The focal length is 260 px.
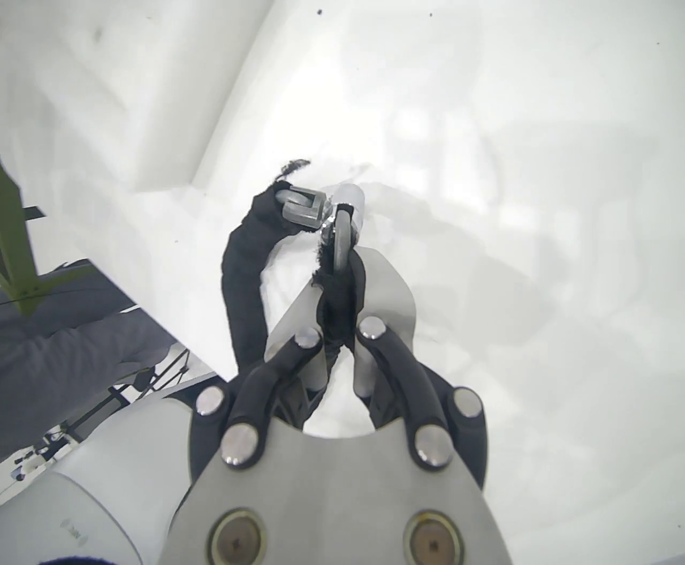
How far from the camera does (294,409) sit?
0.263ft

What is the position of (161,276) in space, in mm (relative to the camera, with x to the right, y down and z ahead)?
(-197, 3, 277)

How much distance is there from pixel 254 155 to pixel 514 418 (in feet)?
0.870

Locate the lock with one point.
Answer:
[308, 207]

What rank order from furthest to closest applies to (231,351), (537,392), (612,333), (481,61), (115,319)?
(115,319), (231,351), (537,392), (612,333), (481,61)

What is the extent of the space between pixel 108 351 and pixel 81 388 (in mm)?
110

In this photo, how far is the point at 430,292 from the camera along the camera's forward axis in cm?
17.0

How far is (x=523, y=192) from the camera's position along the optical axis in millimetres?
130

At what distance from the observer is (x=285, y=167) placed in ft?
0.569

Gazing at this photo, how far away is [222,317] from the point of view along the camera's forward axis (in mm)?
263

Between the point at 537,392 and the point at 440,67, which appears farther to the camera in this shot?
the point at 537,392

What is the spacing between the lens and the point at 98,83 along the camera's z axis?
179 mm

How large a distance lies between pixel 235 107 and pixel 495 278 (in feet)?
0.661

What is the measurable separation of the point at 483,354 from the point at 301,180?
0.171 meters

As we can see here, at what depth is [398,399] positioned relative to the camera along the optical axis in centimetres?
7.0

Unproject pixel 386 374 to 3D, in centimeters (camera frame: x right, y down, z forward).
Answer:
(1.4, 3.1, 7.7)

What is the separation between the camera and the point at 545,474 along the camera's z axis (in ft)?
0.609

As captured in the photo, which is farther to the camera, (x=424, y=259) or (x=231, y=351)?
(x=231, y=351)
